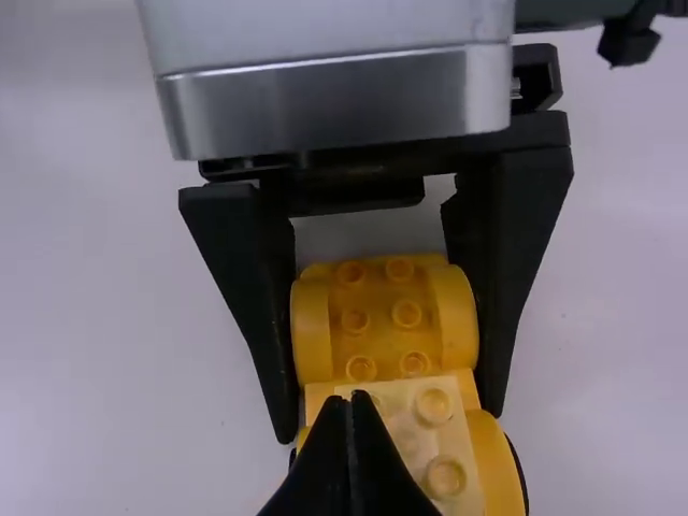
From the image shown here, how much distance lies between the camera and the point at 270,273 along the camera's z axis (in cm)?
10.8

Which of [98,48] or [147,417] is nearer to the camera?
[147,417]

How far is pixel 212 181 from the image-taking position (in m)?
0.10

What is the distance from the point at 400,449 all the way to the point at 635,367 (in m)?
0.10

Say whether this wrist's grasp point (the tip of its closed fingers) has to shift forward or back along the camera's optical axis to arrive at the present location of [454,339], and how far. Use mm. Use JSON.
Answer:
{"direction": "forward", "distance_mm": 18}

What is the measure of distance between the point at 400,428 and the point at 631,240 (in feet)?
0.43

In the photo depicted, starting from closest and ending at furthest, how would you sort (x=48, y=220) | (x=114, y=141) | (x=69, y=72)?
(x=48, y=220)
(x=114, y=141)
(x=69, y=72)

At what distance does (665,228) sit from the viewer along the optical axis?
0.17 meters

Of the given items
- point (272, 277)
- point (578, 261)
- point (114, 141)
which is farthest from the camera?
point (114, 141)

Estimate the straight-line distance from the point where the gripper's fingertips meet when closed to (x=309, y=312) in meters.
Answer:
0.03

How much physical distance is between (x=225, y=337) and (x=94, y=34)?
22.3 centimetres

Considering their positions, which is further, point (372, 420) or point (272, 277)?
point (272, 277)

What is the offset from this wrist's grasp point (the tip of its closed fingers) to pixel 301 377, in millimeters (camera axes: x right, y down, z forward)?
(-13, -3, 20)

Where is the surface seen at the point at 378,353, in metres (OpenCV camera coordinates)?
(0.009, 0.025, 0.116)

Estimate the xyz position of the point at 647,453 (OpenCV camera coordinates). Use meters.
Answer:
(0.093, 0.058, 0.128)

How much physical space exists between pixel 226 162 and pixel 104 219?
0.11 metres

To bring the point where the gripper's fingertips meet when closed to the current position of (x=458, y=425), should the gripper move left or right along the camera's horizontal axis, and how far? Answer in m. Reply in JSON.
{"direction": "right", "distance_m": 0.027}

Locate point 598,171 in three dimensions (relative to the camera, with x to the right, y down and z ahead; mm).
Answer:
(112, -41, 185)

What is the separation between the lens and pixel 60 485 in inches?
5.12

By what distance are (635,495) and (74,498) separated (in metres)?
0.17

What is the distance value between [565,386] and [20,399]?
185 millimetres

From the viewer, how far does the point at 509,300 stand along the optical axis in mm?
112

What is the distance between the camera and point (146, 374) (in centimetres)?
14.7

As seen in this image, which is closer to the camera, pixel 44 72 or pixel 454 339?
pixel 454 339

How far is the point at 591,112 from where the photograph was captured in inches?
8.04

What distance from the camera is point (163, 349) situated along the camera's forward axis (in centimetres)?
15.1

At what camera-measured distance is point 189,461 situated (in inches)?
5.20
